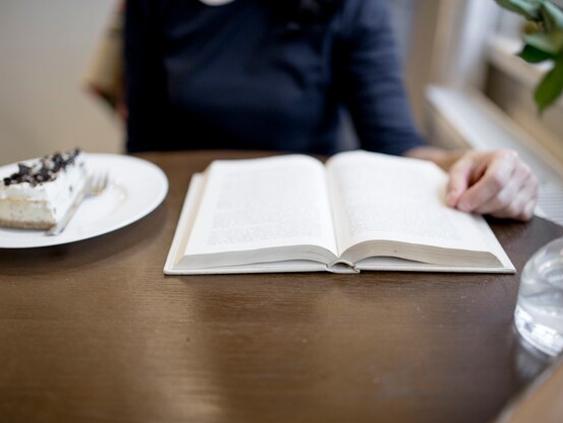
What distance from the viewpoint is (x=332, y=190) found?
2.66 feet

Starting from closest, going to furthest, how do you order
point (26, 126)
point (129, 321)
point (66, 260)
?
point (129, 321), point (66, 260), point (26, 126)

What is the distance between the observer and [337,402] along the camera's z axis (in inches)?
18.3

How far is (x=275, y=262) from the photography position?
0.65 meters

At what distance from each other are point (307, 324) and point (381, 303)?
9 centimetres

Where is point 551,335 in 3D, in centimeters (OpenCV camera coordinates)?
(26, 12, 51)

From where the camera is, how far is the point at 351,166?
848mm

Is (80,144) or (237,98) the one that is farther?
(80,144)

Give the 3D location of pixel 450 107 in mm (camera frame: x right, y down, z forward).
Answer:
(483, -299, 1539)

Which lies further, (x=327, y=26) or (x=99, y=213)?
(x=327, y=26)

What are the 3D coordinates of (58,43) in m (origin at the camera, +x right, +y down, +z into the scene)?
(-0.89, -0.67, 2.15)

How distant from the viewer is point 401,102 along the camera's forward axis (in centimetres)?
115

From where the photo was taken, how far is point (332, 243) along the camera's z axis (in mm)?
655

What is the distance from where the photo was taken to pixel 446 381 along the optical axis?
486mm

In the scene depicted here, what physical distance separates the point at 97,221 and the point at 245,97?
51 cm

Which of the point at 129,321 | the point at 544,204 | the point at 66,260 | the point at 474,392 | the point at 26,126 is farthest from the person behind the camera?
the point at 26,126

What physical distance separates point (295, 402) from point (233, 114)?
796mm

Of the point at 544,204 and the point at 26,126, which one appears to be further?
the point at 26,126

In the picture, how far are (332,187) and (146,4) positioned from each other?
68cm

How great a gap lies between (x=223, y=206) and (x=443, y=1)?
4.31 ft

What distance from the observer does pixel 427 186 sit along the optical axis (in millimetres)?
808

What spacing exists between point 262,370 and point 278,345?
4 centimetres

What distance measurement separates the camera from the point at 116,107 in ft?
4.96
